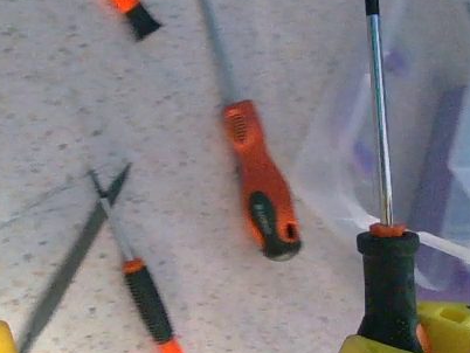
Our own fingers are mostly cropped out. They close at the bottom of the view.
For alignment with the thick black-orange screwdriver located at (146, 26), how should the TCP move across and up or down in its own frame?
Go 5.0 centimetres left and 3.7 centimetres up.

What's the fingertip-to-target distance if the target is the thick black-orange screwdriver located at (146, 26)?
Distance from the fingertips to the thick black-orange screwdriver located at (146, 26): 19.2 centimetres.

